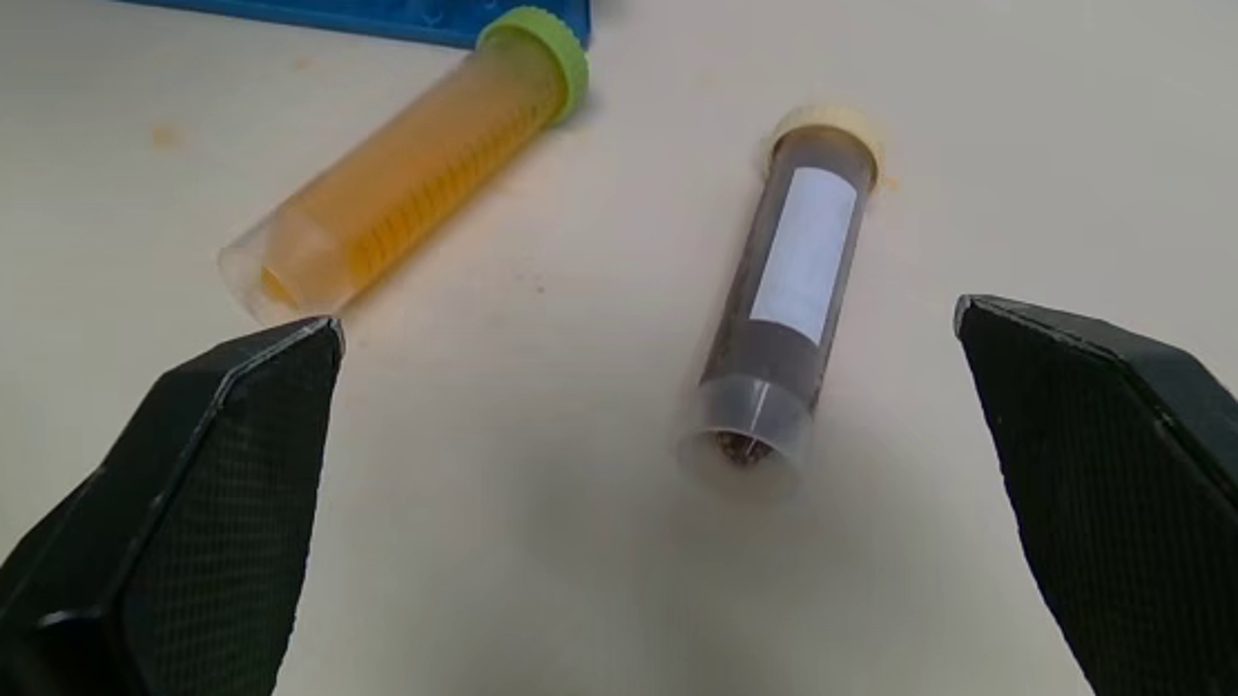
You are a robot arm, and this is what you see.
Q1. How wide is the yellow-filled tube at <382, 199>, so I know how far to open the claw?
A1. 2.8 centimeters

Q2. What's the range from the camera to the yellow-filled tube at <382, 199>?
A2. 21.4 centimeters

